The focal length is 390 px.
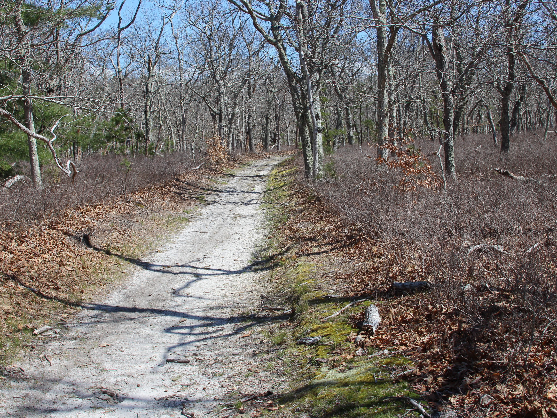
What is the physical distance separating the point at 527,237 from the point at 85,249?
25.9 feet

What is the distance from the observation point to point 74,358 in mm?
4739

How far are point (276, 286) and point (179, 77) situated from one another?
81.8 feet

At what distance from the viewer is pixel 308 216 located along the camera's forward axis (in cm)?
1105

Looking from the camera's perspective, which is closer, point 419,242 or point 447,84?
point 419,242

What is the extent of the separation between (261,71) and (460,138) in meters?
15.5

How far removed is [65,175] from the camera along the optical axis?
12310mm

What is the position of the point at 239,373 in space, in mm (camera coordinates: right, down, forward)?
(-451, 1898, 4467)

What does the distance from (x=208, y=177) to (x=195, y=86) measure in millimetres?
23614

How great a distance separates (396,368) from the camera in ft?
12.1

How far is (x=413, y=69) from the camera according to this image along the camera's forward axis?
1897 centimetres

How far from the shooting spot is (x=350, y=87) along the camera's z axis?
17.8 m

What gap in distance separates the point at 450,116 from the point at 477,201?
3.69 meters

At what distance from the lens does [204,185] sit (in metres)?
17.9

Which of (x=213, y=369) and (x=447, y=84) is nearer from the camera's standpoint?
(x=213, y=369)

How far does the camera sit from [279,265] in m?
7.98

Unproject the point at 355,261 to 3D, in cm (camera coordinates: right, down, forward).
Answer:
(135, 92, 682)

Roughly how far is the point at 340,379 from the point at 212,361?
5.80 feet

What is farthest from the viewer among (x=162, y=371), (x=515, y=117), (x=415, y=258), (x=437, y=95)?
(x=515, y=117)

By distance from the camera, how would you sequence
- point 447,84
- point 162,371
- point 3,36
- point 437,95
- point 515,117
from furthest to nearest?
point 515,117 > point 437,95 > point 447,84 > point 3,36 > point 162,371

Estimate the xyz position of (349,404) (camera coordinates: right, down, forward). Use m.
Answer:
(0.61, 1.68, 3.35)

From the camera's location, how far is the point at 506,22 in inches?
319

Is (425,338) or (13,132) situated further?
(13,132)
